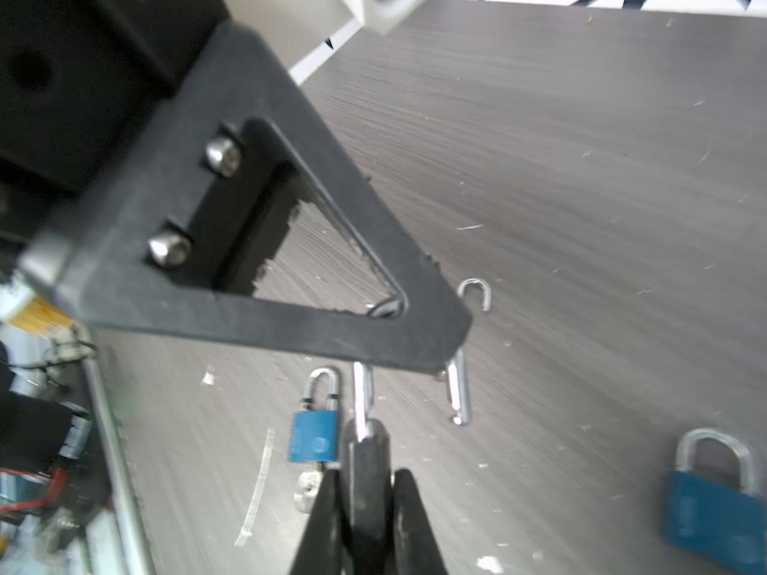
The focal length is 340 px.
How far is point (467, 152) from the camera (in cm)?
37.2
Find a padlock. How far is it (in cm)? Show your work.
Location: (717, 523)
Endpoints: (717, 562), (732, 435)
Size in pixels = √((732 − 717)² + (562 − 435)²) = 128 px
True size ≈ 6.5 cm
Distance = focal length × true size ÷ size in pixels = 340 × 6.5 ÷ 128 = 17.3 cm
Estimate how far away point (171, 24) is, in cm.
6.3
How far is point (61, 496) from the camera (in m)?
0.32
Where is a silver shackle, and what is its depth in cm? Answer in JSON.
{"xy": [750, 477], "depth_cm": 18.1}
